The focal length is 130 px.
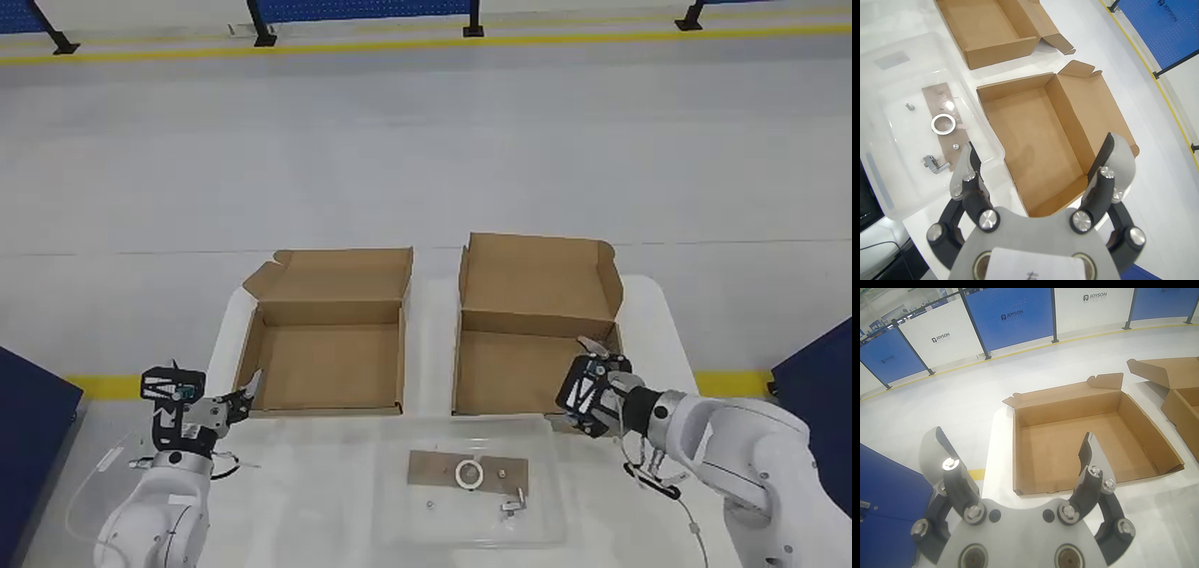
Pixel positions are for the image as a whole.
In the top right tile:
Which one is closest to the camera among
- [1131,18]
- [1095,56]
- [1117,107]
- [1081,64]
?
[1081,64]

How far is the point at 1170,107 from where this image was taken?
2134 mm

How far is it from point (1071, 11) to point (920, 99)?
8.001ft

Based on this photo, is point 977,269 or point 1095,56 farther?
point 1095,56

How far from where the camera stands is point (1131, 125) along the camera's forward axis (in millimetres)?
1653

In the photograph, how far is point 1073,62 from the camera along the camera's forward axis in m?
0.349

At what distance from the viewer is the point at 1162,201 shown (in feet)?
5.077

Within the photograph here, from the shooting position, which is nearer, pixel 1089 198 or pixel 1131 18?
pixel 1089 198

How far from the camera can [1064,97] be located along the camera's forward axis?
0.354 m

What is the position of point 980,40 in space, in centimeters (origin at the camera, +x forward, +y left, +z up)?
(36.3, 16.2, 28.1)

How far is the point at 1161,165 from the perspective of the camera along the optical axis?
1.690 metres

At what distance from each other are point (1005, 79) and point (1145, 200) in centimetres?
200.5

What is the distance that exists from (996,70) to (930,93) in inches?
7.23

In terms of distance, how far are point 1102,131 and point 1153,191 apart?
1.848 meters

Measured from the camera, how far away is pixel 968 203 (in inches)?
2.66

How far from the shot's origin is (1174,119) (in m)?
2.126

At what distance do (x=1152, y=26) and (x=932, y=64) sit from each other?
3.202 m

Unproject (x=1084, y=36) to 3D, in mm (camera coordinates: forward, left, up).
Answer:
(1749, -702, 1391)

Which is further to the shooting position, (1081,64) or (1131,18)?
(1131,18)

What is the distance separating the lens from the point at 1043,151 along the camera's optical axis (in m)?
0.358

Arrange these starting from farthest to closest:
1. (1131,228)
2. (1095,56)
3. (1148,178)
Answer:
1. (1095,56)
2. (1148,178)
3. (1131,228)

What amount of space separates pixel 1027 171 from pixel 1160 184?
2164 millimetres

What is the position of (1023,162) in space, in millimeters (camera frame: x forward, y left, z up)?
(330, 28, -73)
